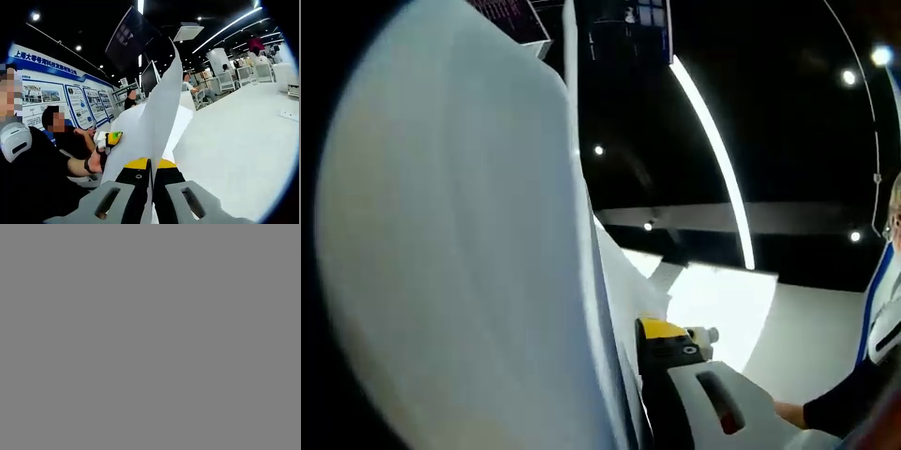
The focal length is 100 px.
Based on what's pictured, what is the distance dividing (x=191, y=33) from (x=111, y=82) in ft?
15.396

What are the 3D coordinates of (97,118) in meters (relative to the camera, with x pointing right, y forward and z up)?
(-1.475, 2.525, -0.136)

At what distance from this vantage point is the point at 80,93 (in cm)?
197.5

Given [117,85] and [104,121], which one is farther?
[117,85]

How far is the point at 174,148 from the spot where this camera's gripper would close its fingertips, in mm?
172

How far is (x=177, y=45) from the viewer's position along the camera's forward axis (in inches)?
131.17

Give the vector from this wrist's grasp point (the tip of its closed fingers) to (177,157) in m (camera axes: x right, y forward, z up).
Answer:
(0.062, 0.105, -0.060)

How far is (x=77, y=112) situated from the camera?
1.687 metres

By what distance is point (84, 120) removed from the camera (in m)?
1.841

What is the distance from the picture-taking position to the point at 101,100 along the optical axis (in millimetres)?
3213

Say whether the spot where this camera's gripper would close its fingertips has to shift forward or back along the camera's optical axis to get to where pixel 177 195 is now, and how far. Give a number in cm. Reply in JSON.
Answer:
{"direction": "back", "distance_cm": 8.4}

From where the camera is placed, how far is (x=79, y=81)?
80.30 inches

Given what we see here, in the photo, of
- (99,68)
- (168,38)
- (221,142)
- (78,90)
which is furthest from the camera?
(99,68)

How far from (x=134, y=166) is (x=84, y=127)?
85.56 inches

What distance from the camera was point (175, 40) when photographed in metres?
2.567

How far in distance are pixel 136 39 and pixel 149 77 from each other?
1.016 ft

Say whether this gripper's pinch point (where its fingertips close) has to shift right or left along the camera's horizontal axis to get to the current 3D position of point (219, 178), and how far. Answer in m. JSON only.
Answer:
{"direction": "right", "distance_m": 0.113}

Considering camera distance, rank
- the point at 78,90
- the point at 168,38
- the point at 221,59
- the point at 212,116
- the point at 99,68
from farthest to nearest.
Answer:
the point at 221,59
the point at 99,68
the point at 168,38
the point at 78,90
the point at 212,116

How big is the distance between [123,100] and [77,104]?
3221 millimetres

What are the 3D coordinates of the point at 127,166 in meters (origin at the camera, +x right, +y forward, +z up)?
(-0.022, 0.086, -0.053)

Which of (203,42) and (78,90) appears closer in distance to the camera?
(78,90)

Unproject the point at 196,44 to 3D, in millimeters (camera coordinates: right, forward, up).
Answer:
(2212, 3423, 3275)

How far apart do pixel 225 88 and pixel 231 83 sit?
25.9cm

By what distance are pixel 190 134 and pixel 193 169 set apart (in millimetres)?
165

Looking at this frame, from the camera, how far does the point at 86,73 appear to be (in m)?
2.536

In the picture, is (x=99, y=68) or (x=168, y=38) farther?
(x=99, y=68)

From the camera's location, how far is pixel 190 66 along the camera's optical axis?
4475mm
